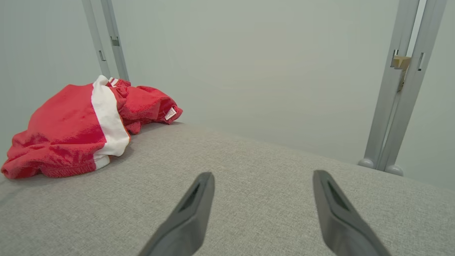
**Please tell me the depth of the red garment as seen from the camera. (Unit: centimetres) Digits only.**
35.1

**Quick question, how long is the red garment? (Unit: centimetres) Digits only.**
28.1

